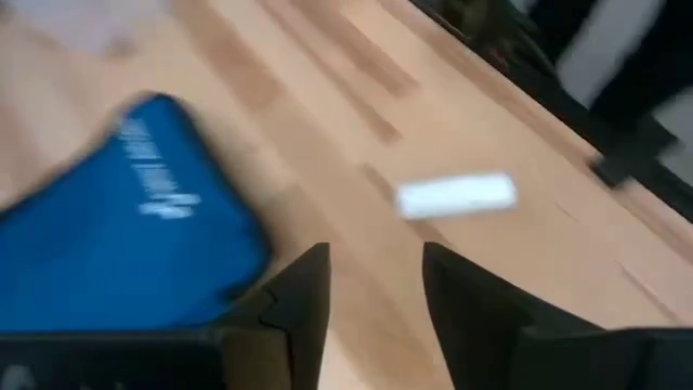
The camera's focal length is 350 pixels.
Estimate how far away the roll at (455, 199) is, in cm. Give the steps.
Real span ≈ 2.8 cm
Opposite edges: (453, 176), (457, 215)
Apparent span = √((457 − 453)² + (215 − 176)²) = 39 px
Distance from the camera = focal length × real span / apparent span = 350 × 2.8 / 39 = 25.1 cm
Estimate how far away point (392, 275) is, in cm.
25.0
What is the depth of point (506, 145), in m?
0.273
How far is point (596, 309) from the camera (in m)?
0.226
